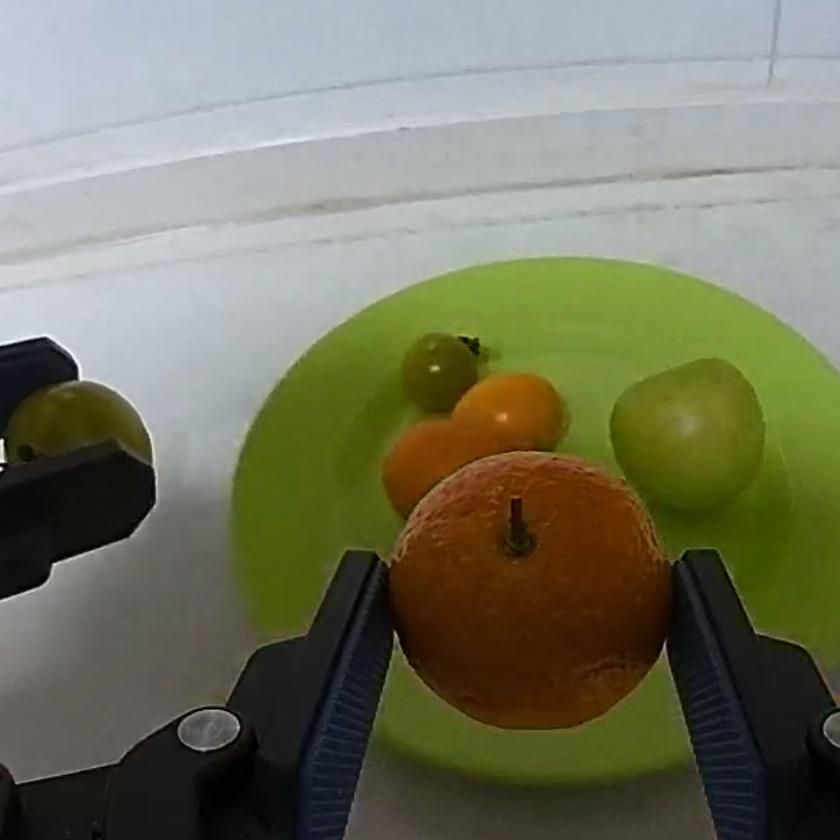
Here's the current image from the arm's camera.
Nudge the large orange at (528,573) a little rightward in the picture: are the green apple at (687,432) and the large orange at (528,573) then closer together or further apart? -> Closer together.
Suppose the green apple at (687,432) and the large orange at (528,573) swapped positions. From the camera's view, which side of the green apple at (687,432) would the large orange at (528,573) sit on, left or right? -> Right.
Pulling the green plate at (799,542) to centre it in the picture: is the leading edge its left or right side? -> Left.
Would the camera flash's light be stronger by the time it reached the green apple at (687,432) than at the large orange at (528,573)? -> No.
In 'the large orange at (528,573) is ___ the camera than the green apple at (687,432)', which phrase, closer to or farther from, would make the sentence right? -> Closer to.
